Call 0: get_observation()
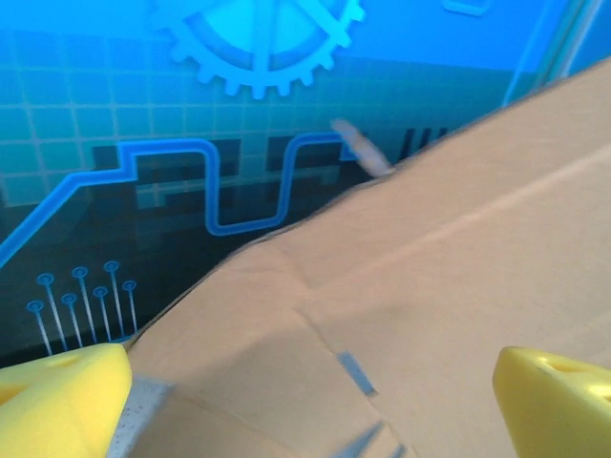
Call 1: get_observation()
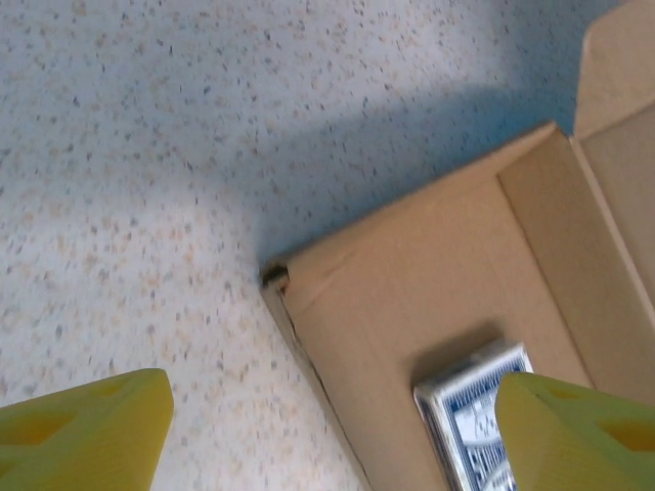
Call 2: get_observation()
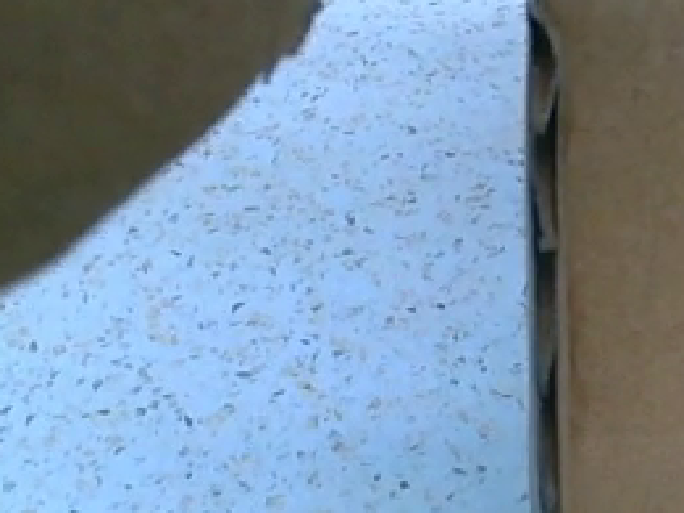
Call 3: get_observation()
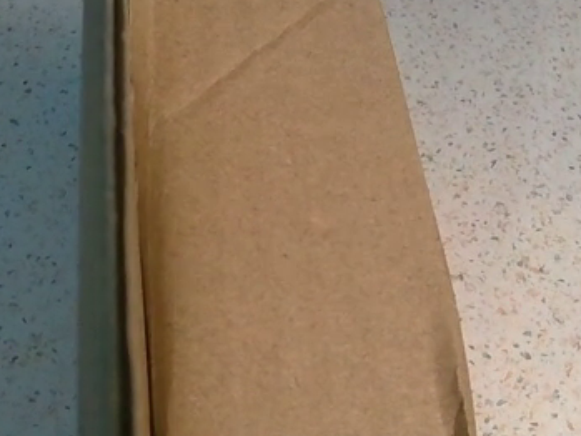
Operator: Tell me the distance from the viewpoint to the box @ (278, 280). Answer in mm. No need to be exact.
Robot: Depth: 88 millimeters.
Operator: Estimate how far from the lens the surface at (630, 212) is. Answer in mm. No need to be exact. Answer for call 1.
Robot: It's roughly 197 millimeters from the lens.
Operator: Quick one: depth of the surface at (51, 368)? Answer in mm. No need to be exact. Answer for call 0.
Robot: Roughly 76 millimeters.
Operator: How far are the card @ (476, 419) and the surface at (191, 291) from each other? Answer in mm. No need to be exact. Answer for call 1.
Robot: Straight line: 158 millimeters.
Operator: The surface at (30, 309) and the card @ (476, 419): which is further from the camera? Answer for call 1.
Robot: The card @ (476, 419) is the farther one.
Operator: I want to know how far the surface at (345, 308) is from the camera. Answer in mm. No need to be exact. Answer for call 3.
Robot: That's 87 millimeters.
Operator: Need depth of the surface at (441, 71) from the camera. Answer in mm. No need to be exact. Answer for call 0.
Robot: Roughly 608 millimeters from the viewpoint.
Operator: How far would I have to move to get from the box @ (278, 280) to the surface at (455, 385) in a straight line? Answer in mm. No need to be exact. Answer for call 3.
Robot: 27 millimeters or so.
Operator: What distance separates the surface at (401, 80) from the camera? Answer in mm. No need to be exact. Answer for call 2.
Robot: 378 millimeters from the camera.
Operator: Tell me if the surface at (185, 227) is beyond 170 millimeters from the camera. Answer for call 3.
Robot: No
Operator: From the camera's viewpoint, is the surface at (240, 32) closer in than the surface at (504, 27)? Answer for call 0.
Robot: Yes
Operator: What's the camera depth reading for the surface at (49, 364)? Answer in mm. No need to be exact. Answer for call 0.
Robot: The surface at (49, 364) sits about 78 millimeters away.
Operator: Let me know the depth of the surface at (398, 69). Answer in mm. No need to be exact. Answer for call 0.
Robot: About 560 millimeters from the camera.
